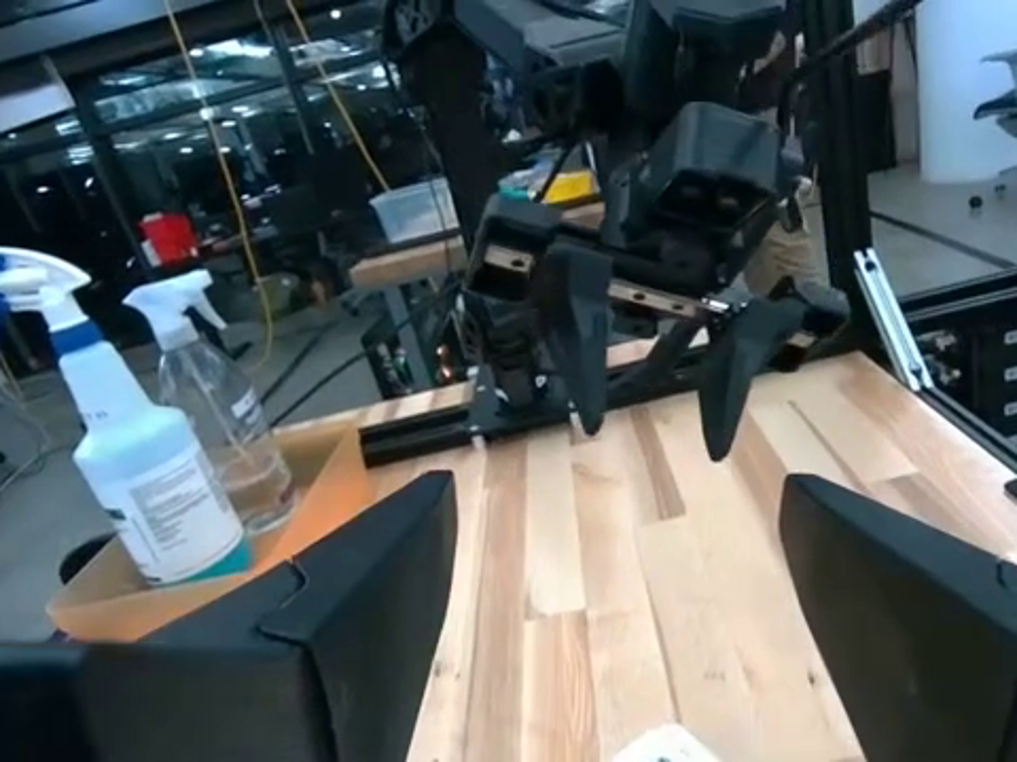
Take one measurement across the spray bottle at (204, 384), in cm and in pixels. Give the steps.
True size ≈ 25.3 cm
Endpoints: (162, 281), (264, 532)
Size in the image = √((264 - 162)² + (532 - 281)²) = 271 px
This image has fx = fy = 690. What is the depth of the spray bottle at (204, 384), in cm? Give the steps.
Depth = focal length × true size / size in the image = 690 × 25.3 / 271 = 64.4 cm
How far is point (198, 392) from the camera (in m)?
0.628
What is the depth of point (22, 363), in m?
4.984
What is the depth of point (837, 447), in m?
0.576
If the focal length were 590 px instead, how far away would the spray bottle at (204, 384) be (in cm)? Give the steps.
Depth = focal length × true size / size in the image = 590 × 25.3 / 271 = 55.1 cm
